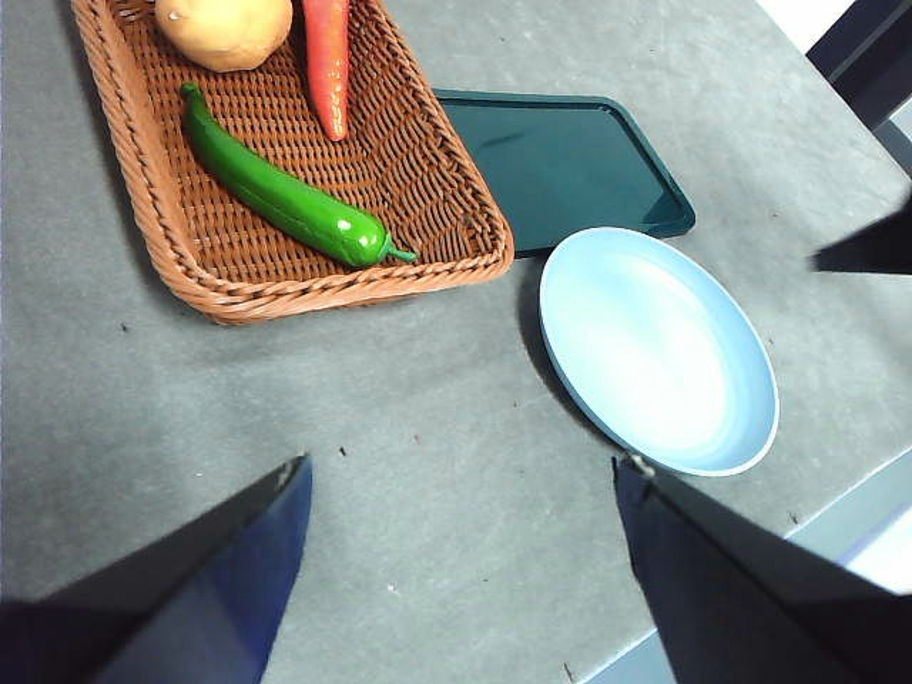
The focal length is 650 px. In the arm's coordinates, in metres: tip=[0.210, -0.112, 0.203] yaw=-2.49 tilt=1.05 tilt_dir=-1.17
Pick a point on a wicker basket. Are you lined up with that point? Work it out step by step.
Wicker basket: at (157, 215)
Where the gripper would land if it went straight down: (292, 659)
Offset right in the picture ≈ -0.096 m
Offset up in the picture ≈ 0.159 m
Picture right, in the arm's axes = (cos(yaw), sin(yaw)) = (cos(-2.49), sin(-2.49)) = (-0.795, -0.606)
Picture up, in the arm's axes = (-sin(yaw), cos(yaw)) = (0.606, -0.795)
Move = offset right × picture right + offset up × picture up = -0.096 × (-0.795, -0.606) + 0.159 × (0.606, -0.795) = (0.173, -0.068) m
Goal = tip + move = (0.210, -0.112) + (0.173, -0.068) = (0.383, -0.180) m
Length of the move = √(0.173² + (-0.068)²) = 0.186 m
Lined up (within 0.02 m)? 0.186 ≥ 0.02, so no
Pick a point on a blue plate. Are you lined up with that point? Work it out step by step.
Blue plate: at (711, 429)
Where the gripper would land if it went straight down: (292, 659)
Offset right in the picture ≈ 0.271 m
Offset up in the picture ≈ 0.167 m
Picture right, in the arm's axes = (cos(yaw), sin(yaw)) = (cos(-2.49), sin(-2.49)) = (-0.795, -0.606)
Picture up, in the arm's axes = (-sin(yaw), cos(yaw)) = (0.606, -0.795)
Move = offset right × picture right + offset up × picture up = 0.271 × (-0.795, -0.606) + 0.167 × (0.606, -0.795) = (-0.114, -0.297) m
Goal = tip + move = (0.210, -0.112) + (-0.114, -0.297) = (0.096, -0.409) m
Length of the move = √((-0.114)² + (-0.297)²) = 0.318 m
Lined up (within 0.02 m)? 0.318 ≥ 0.02, so no
